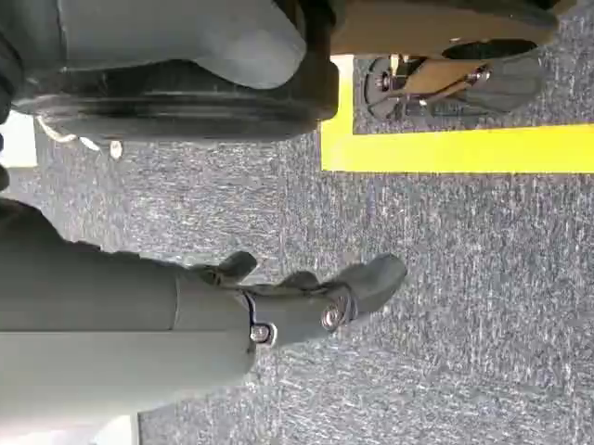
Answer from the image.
How far is the surface at (x=379, y=147) away from the surface at (x=539, y=322)?
Answer:
6.6 inches
Which is the far one, the surface at (x=199, y=248) or the surface at (x=531, y=286)?
Answer:
the surface at (x=199, y=248)
What is the distance between the surface at (x=262, y=187) and the surface at (x=493, y=234), measured point to point?
Answer:
8.2 inches
How much distance separates the camera from the surface at (x=521, y=409)?
Answer:
10.6 inches
